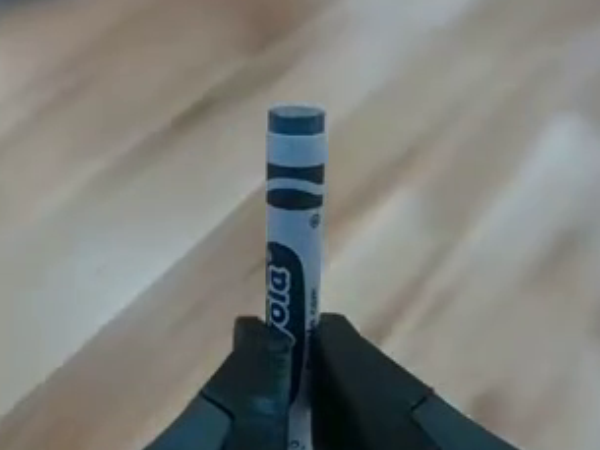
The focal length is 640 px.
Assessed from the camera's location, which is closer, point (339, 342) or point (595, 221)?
point (339, 342)

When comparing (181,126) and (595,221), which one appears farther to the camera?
(595,221)

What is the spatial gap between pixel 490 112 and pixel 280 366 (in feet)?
1.017

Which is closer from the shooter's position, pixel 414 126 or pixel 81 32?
pixel 81 32

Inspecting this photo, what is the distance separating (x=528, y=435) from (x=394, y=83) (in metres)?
0.186

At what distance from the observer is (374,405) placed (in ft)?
0.239

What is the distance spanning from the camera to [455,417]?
0.071 m

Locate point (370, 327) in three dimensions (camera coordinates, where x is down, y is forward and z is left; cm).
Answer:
(4.5, 28.3, -3.0)

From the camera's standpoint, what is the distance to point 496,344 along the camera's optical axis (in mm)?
324

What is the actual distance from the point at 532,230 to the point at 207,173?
0.194 meters

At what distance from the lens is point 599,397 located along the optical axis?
35.8 centimetres

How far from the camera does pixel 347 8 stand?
1.051ft

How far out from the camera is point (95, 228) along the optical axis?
224mm

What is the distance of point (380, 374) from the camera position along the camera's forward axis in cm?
8.2

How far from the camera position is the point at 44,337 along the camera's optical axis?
0.676 ft

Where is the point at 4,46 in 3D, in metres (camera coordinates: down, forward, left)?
(-0.064, 0.220, 0.106)

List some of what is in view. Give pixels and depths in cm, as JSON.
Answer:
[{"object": "grey crayon", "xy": [292, 217], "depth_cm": 9.6}]

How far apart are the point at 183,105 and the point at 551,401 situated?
23.8 cm
